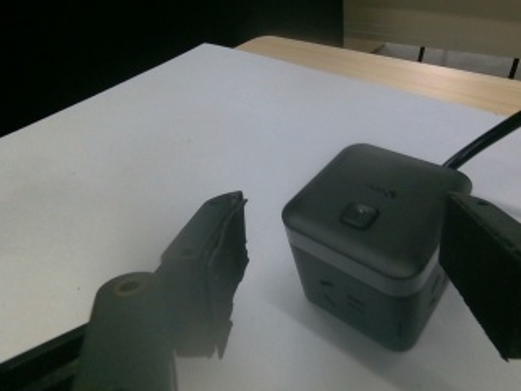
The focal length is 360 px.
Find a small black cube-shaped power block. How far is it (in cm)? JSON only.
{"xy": [362, 215], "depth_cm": 13.0}
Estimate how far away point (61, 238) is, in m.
0.235
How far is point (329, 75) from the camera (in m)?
0.352
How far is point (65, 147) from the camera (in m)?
0.328
